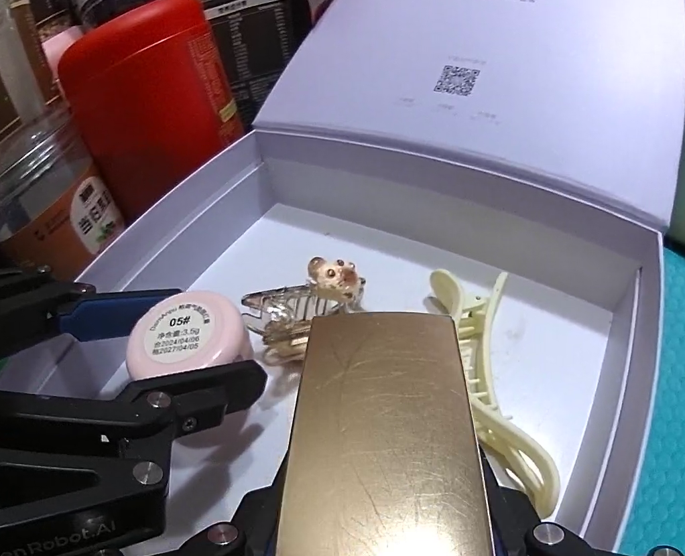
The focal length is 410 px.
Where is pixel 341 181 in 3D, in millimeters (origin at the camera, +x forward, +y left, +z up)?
(221, 1, 52)

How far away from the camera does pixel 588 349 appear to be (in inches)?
6.26

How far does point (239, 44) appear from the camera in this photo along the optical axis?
0.878 feet

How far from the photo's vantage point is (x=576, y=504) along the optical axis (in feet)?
0.337

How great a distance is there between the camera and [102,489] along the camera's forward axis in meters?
0.065

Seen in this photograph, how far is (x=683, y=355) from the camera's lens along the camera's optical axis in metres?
0.145

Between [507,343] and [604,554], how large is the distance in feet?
0.377

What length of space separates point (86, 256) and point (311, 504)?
0.213 metres

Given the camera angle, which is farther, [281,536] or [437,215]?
[437,215]

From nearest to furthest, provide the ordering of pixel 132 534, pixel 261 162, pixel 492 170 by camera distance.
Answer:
pixel 132 534
pixel 492 170
pixel 261 162

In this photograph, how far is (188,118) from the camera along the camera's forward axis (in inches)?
8.67

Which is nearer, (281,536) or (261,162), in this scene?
(281,536)

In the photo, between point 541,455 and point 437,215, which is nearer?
point 541,455

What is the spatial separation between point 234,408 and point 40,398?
0.220 ft

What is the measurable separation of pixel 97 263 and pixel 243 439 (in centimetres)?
10.7

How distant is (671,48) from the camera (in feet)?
0.459

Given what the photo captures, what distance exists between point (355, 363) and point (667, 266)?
190mm

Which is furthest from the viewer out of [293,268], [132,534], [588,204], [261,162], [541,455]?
[261,162]

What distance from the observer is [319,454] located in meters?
0.088

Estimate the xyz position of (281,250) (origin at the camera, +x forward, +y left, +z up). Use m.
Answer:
(0.233, 0.034, 0.016)

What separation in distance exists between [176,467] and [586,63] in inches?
10.40

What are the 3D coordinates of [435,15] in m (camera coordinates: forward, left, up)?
(0.200, -0.048, 0.154)

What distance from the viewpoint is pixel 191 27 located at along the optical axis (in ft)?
0.649
